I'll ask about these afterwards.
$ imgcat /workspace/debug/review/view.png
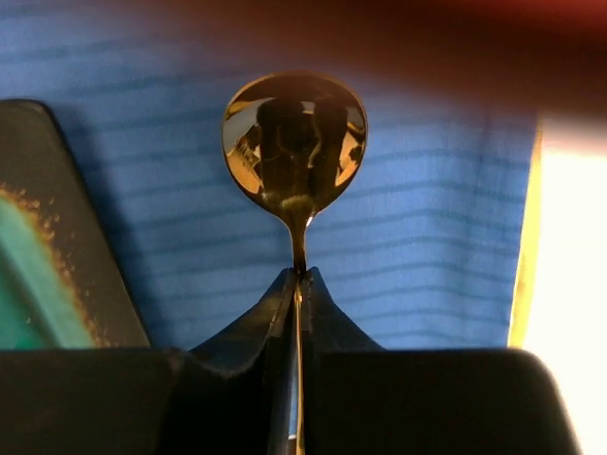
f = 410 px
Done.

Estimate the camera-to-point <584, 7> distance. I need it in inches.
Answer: 4.8 inches.
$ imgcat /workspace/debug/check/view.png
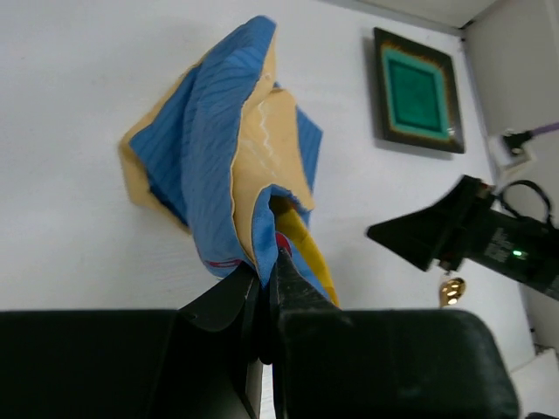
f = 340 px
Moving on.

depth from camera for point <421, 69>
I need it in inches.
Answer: 25.0 inches.
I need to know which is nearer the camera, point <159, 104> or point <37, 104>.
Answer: Point <37, 104>.
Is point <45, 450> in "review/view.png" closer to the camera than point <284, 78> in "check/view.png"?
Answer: Yes.
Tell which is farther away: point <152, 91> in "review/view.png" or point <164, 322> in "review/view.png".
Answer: Point <164, 322> in "review/view.png".
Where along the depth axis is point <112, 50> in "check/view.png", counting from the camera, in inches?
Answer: 15.2 inches.
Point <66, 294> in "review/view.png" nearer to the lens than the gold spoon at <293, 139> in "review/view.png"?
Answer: No.
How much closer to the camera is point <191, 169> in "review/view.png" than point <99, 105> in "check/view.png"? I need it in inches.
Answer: 9.1 inches.
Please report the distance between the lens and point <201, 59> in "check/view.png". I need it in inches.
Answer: 17.0 inches.
